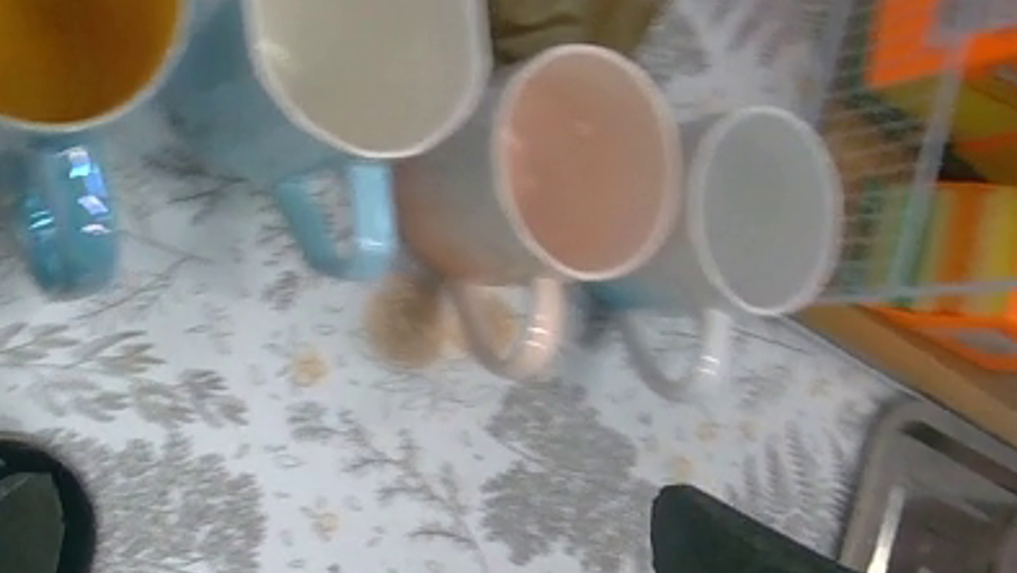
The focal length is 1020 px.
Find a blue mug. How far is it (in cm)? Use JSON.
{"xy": [339, 58], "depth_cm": 37.0}
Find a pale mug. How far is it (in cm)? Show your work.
Location: (551, 189)
Endpoints: (449, 291), (665, 100)
Apparent span = √((665 - 449)² + (291 - 100)²) = 288 px
Physical span ≈ 11.6 cm
Depth = focal length · physical span / apparent span = 1020 · 11.6 / 288 = 41.1 cm
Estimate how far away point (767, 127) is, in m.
0.429
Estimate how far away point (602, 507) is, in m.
0.498
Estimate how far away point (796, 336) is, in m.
0.557
